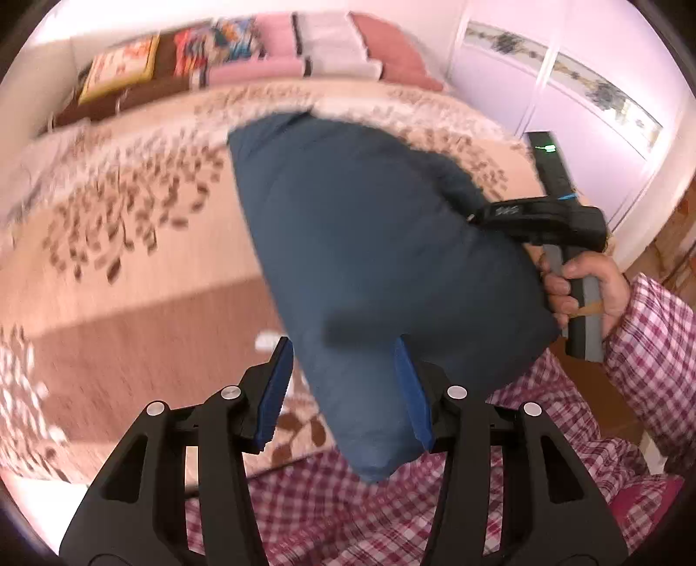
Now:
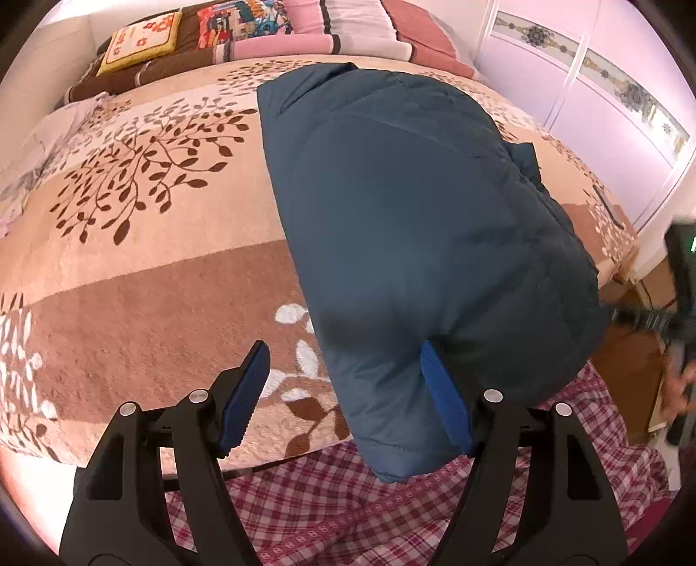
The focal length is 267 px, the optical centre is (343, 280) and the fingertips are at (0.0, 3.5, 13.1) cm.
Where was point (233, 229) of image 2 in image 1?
[214, 267]
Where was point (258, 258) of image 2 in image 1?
[237, 293]
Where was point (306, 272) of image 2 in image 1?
[285, 299]
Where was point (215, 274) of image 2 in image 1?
[200, 309]
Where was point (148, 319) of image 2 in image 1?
[145, 350]
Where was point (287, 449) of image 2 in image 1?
[273, 458]
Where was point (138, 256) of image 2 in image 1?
[131, 293]
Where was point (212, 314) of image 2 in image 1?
[201, 344]
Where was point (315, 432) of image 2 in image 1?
[295, 441]
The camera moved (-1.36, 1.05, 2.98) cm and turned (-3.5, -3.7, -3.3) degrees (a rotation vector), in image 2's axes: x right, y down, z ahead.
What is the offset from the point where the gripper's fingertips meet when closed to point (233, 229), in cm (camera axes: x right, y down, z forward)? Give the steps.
In image 1: (214, 267)
Lens distortion: too large to triangulate
Depth ≈ 22.6 cm
Right of the camera ≈ -10.0 cm
Down from the camera ≈ -4.6 cm
Offset = (right, down, depth) − fingertips = (-10.0, -4.6, 22.6) − (0.0, 3.5, 13.1) = (-10.0, -8.1, 9.5) cm
Between the fingers? no
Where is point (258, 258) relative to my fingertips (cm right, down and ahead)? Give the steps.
In image 1: (237, 293)
Lens distortion: too large to triangulate
Depth ≈ 21.8 cm
Right of the camera ≈ -7.2 cm
Down from the camera ≈ -1.8 cm
Offset = (right, down, depth) − fingertips = (-7.2, -1.8, 21.8) − (0.0, 3.5, 13.1) = (-7.2, -5.3, 8.7) cm
Between the fingers? no
